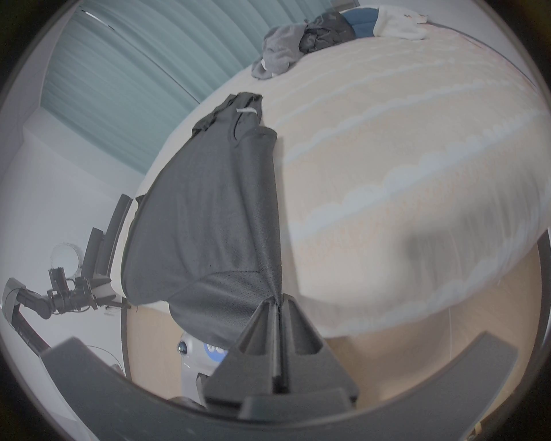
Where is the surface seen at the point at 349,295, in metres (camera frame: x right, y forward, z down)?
(0.042, 0.073, 0.042)

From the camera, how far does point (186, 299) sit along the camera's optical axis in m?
0.132

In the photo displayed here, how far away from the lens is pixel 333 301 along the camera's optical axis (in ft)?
0.253

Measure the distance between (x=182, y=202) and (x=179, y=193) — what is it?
0.130 ft

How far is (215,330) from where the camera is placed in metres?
0.105

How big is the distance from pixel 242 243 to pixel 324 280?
0.219 ft

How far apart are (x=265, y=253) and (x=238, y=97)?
0.364 m

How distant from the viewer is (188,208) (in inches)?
7.47

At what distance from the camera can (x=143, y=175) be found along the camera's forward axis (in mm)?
1907

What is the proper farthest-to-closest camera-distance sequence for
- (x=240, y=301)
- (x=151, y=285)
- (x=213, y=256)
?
(x=151, y=285) > (x=213, y=256) > (x=240, y=301)

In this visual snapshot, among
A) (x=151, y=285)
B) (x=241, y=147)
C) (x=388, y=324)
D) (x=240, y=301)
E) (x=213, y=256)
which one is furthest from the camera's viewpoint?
(x=151, y=285)

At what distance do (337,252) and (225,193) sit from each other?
0.406 feet

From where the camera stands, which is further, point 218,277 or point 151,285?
point 151,285

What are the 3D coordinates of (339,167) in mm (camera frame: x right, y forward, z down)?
(49, 103, -40)

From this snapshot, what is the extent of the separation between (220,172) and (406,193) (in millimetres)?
186

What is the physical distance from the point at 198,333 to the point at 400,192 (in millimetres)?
202

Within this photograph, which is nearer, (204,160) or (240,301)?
(240,301)

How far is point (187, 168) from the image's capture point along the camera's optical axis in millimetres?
258

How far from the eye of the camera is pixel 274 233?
10.5cm

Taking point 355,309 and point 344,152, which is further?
point 344,152

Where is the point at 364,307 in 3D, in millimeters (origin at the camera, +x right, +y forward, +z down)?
(50, 68, 49)

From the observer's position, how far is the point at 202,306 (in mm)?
117

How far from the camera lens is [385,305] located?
6.2cm
